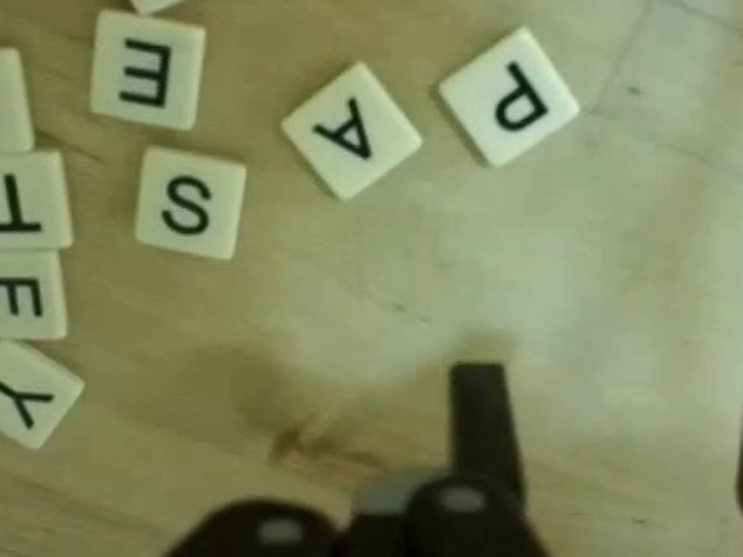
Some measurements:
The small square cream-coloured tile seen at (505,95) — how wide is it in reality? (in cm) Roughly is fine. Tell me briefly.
About 2cm.

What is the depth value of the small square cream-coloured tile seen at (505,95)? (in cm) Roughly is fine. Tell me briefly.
Looks like 22cm.

